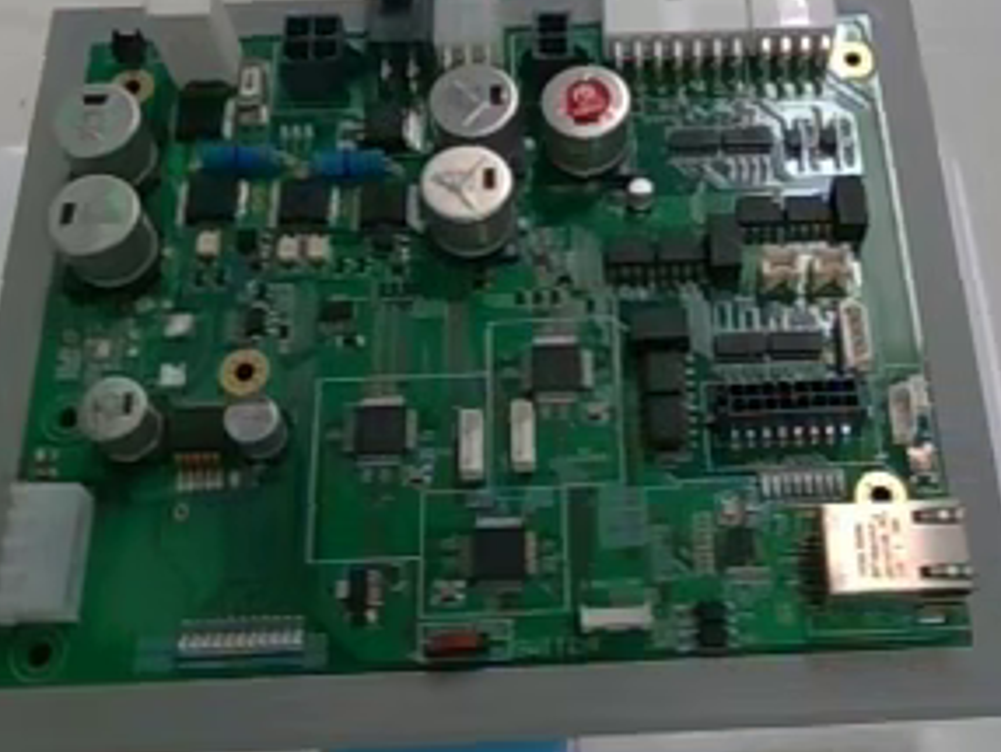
| the small white connector at 47,540 measured width | 1.5 cm. |
| length estimate for the small white connector at 47,540 | 2.4 cm. |
